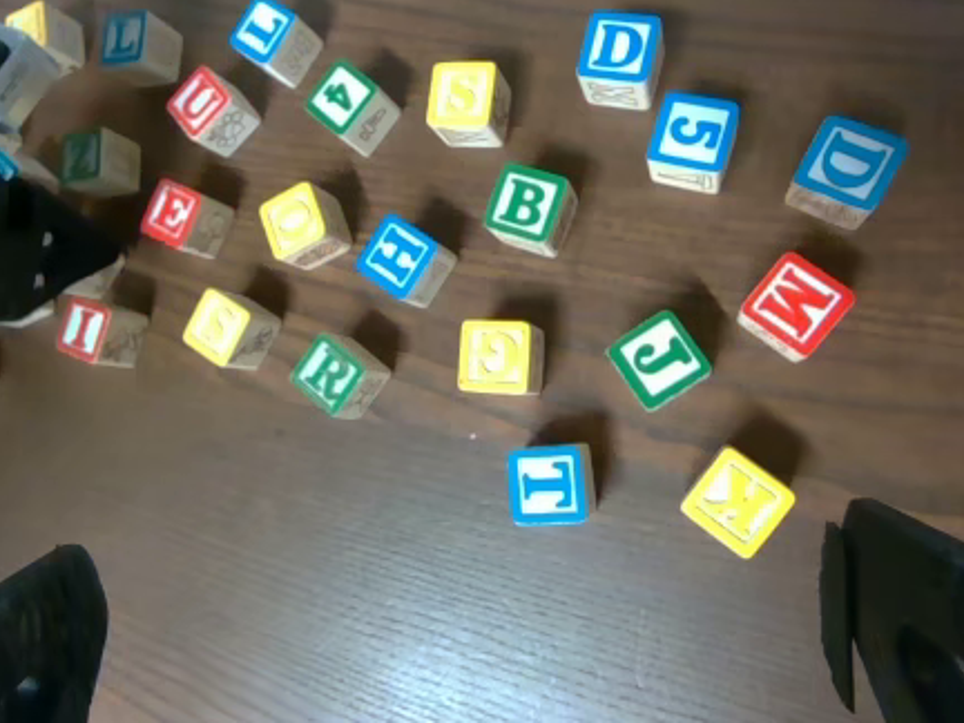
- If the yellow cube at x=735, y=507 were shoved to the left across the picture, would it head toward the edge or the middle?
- The middle
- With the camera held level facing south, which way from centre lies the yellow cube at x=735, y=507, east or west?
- West
